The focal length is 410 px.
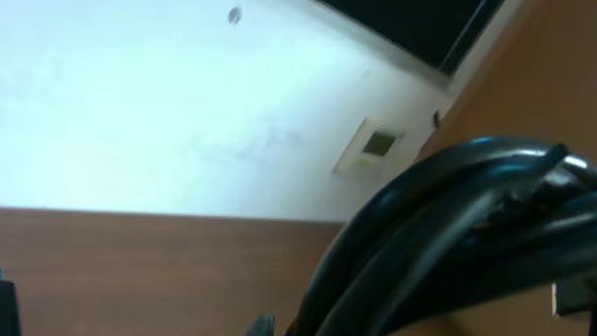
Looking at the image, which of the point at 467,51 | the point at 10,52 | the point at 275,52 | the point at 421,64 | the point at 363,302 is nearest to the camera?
the point at 363,302

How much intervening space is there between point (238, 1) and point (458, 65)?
0.592 metres

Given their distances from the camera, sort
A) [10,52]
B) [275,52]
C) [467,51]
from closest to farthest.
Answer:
[10,52] < [275,52] < [467,51]

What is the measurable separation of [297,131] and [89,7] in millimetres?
368

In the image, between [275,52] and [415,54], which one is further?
[415,54]

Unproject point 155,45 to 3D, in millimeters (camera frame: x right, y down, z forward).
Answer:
(-174, -150, 518)

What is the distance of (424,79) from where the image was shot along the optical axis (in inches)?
33.09

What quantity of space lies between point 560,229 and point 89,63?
1.732ft

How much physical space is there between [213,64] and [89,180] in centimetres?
23.3

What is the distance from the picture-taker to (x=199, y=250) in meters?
0.648

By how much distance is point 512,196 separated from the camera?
0.228ft

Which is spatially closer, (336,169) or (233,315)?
(233,315)

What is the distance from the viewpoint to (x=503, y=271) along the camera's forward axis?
0.067 metres

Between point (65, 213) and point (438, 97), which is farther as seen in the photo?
point (438, 97)

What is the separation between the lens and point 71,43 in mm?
470

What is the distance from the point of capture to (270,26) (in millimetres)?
586

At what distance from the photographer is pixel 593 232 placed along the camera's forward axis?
64 millimetres

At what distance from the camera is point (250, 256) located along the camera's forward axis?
0.699 metres

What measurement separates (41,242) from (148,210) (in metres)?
0.166

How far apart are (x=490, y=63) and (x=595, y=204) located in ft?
3.027

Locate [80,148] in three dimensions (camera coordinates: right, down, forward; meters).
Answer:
(-0.282, -0.025, 0.544)

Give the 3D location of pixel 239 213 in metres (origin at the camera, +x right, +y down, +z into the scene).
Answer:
(-0.109, 0.085, 0.776)

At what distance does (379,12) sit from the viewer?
2.393 ft
